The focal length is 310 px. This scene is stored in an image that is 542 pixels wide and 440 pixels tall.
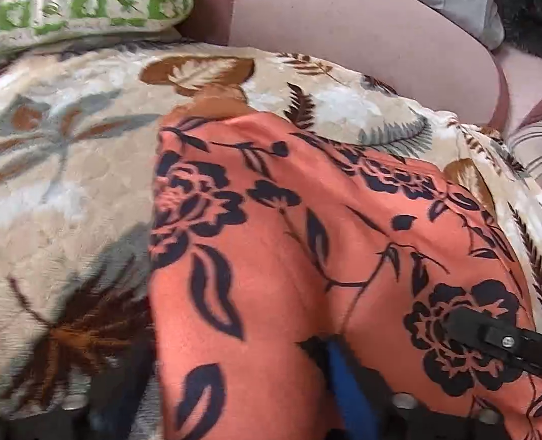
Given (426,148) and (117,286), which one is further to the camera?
(426,148)

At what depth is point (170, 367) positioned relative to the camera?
8.9cm

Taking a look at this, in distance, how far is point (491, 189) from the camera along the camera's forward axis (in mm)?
348

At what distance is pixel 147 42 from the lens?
12.67 inches

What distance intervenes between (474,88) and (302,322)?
69.7 centimetres

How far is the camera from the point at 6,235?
127 mm

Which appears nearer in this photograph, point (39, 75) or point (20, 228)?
point (20, 228)

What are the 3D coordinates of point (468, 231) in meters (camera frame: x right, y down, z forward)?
(0.132, 0.003, 0.176)

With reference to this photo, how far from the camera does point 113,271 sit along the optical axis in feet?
0.449

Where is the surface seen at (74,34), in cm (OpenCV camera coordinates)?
(-22.0, -23.3, 26.5)

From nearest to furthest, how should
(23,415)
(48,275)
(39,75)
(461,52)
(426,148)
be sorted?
1. (23,415)
2. (48,275)
3. (39,75)
4. (426,148)
5. (461,52)

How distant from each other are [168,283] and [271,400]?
5.7 centimetres

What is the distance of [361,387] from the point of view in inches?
3.12

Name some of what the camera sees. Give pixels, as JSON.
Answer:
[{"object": "orange flowery cloth", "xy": [317, 276]}]

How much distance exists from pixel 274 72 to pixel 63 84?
0.790 feet

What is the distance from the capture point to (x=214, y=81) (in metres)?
0.297

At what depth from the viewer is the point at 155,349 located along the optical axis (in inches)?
3.73

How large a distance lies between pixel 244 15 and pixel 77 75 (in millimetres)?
286
